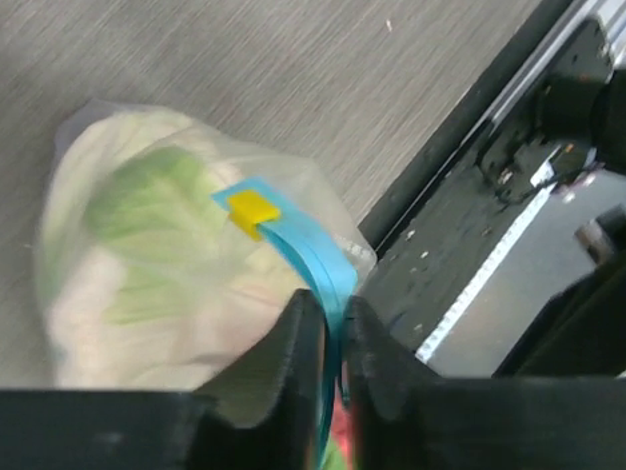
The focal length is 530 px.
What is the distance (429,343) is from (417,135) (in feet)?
0.67

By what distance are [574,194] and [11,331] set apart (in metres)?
0.54

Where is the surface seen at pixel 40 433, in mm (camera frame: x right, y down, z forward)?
(-17, 12, 33)

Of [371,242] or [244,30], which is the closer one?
[244,30]

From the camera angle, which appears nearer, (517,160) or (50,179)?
(50,179)

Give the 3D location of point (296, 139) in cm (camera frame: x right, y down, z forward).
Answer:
(-1.1, -6.8, 37.4)

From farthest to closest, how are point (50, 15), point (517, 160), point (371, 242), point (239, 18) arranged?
point (517, 160), point (371, 242), point (239, 18), point (50, 15)

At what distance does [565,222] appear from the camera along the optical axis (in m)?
0.57

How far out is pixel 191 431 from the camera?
3.3 centimetres

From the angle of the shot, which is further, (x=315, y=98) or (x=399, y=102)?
(x=399, y=102)

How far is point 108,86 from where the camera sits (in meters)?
0.30

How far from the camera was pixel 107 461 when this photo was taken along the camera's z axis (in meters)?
0.03

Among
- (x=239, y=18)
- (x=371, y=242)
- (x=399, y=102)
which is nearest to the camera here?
(x=239, y=18)

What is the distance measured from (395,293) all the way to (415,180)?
100 mm

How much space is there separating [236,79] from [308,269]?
0.24m

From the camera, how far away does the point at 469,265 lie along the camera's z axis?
0.50 metres

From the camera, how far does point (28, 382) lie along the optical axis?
0.33 metres

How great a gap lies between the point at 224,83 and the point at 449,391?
0.33 metres

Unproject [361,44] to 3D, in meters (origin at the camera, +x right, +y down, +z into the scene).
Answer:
(0.035, -0.138, 0.378)

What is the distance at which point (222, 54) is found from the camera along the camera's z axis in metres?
0.33

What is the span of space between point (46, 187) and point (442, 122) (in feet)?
0.99

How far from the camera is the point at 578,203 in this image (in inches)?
22.44

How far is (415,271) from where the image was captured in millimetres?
468
